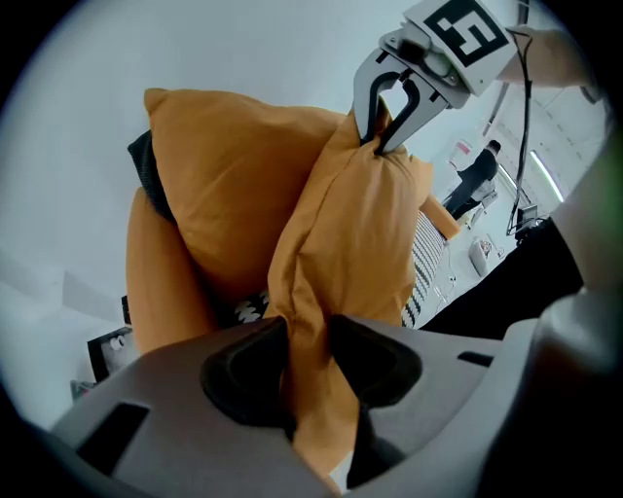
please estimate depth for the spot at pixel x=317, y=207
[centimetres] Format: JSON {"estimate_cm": 11.3}
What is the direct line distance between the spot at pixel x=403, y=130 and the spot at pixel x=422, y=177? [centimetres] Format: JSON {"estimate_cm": 95.2}
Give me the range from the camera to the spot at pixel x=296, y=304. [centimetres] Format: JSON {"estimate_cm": 9.6}
